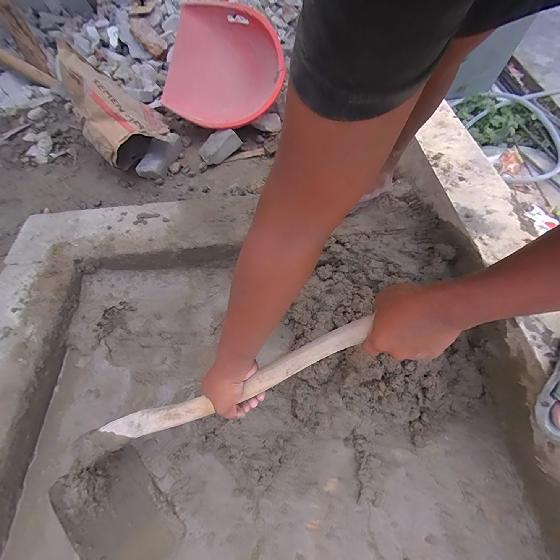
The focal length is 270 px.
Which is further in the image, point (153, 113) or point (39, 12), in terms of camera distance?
point (39, 12)

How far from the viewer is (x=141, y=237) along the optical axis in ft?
2.645

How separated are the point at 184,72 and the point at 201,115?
14.4 centimetres

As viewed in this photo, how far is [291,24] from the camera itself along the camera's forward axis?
1412mm

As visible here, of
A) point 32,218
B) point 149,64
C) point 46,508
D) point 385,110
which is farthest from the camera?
point 149,64

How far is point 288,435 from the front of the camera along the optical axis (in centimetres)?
62.4

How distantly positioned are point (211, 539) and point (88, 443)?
0.308 meters

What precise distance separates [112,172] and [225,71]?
0.583 meters

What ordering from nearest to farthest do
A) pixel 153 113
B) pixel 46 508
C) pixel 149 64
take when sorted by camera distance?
pixel 46 508, pixel 153 113, pixel 149 64

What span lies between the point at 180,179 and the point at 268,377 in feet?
2.852

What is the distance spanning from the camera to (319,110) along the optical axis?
190 mm

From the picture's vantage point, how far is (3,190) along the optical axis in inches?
39.77

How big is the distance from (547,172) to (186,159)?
1423mm

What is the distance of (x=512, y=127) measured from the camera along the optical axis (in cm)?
120.7

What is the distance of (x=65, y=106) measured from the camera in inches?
47.98

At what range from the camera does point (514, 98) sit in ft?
4.143

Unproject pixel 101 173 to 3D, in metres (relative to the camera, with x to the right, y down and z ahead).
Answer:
(-0.703, -0.420, 1.081)

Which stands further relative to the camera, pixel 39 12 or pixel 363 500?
pixel 39 12

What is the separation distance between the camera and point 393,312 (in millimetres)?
314

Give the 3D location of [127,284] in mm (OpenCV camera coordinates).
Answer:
(-462, 13, 828)

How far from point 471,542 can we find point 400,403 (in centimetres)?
26.7

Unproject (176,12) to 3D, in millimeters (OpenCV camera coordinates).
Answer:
(-469, -1211, 1239)
